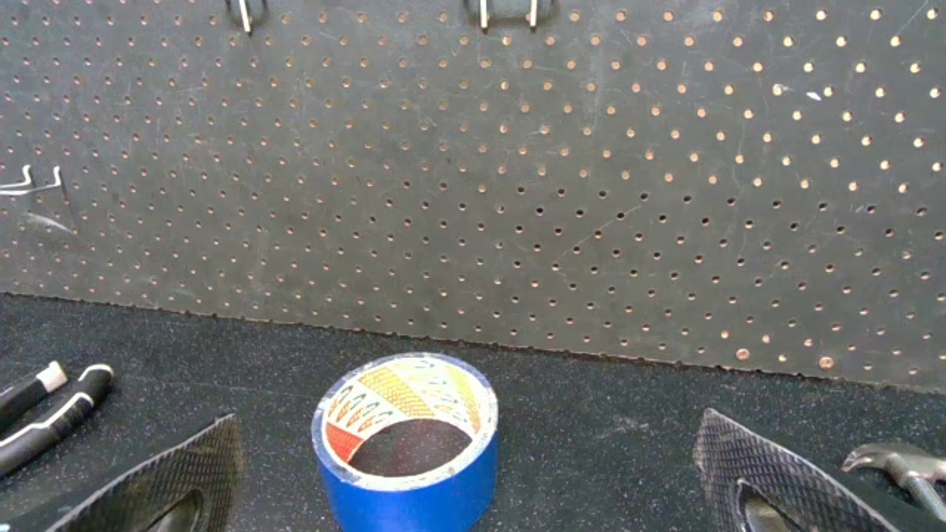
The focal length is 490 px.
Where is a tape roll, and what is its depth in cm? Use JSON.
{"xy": [405, 435], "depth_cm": 28.9}
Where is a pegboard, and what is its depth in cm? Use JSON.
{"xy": [631, 182], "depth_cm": 29.6}
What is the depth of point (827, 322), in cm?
30.4
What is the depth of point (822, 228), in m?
0.28
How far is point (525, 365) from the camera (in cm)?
33.8
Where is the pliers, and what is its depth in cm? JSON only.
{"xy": [45, 433], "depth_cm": 28.5}
